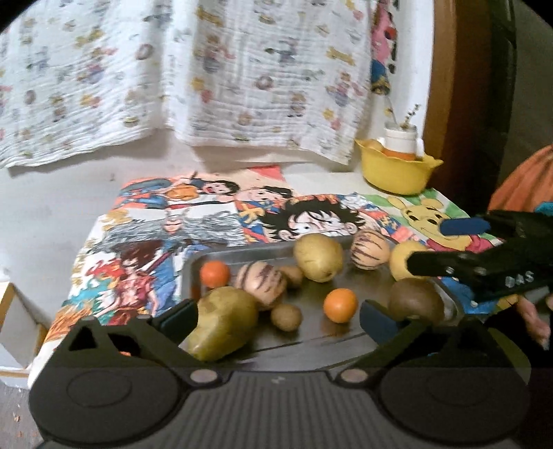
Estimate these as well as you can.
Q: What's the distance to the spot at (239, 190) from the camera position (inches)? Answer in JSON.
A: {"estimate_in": 20.7}
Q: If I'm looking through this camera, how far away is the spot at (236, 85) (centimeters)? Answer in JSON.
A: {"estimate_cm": 45.6}
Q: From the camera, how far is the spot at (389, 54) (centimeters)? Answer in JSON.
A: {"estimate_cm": 50.9}
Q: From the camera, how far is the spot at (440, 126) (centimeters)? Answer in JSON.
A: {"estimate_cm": 53.3}
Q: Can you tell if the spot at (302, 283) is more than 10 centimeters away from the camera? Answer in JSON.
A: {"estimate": true}
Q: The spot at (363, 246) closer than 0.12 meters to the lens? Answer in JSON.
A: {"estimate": false}
